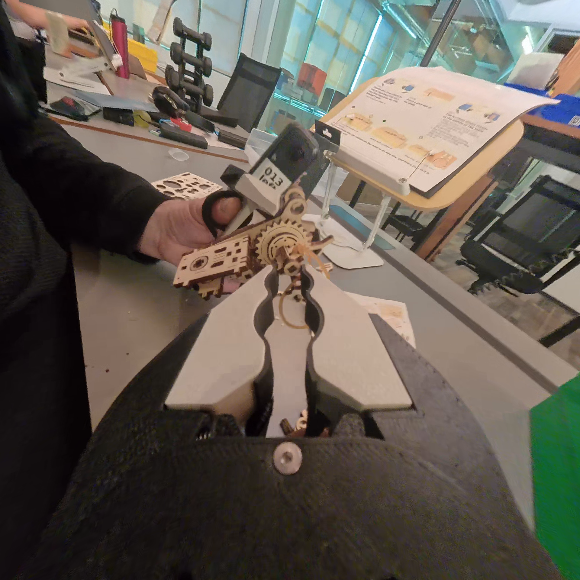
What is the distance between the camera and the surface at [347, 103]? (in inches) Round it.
21 in

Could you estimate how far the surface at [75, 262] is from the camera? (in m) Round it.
0.27 m

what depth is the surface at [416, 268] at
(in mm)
622 mm

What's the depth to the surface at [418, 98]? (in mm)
479 mm

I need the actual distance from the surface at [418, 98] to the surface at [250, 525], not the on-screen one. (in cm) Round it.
66 cm

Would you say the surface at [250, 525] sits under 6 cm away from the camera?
yes

